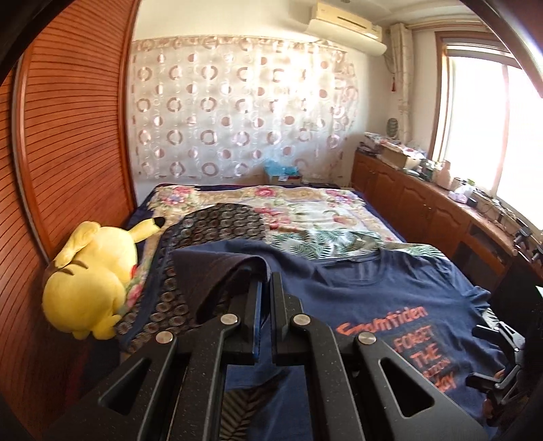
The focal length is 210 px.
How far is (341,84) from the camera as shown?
1592 millimetres

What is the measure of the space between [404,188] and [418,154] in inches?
16.20

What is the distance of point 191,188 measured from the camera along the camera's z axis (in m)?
1.234

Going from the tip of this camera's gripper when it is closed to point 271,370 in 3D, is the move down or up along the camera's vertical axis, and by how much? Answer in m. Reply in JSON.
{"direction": "down", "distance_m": 0.130}

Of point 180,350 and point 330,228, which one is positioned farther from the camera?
point 330,228

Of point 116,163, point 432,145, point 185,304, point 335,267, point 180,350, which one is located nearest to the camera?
point 180,350

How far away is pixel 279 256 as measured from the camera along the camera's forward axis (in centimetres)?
29.6

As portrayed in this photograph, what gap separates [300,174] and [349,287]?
1.655 metres

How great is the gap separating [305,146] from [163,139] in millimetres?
1341

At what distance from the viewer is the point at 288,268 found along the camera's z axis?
30.3 centimetres

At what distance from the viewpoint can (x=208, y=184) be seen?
1.926 m

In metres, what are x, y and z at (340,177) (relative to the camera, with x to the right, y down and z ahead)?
(0.793, -0.538, 2.116)

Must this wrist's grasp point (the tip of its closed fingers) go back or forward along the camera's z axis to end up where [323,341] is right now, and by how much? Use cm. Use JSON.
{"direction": "back", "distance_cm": 6.7}

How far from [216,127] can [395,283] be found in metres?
1.795

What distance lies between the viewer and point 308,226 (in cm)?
103.3

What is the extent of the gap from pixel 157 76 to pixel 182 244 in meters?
1.852

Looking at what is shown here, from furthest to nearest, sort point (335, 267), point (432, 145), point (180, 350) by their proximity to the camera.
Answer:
1. point (432, 145)
2. point (335, 267)
3. point (180, 350)

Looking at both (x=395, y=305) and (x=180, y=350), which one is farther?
(x=395, y=305)

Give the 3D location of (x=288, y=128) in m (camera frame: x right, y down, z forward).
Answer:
(0.200, -0.925, 1.796)

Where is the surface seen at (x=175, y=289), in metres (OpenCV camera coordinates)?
(-0.111, 0.075, 0.231)

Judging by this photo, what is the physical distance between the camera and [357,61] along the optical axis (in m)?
1.478

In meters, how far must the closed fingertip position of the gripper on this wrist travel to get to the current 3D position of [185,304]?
0.134

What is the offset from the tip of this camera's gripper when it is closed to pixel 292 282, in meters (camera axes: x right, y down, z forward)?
(0.038, 0.046, 0.170)

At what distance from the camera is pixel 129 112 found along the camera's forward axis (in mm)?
1386

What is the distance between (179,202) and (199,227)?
2.827ft

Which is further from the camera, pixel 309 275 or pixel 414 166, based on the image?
pixel 414 166

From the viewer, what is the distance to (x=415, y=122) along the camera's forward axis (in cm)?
150.1
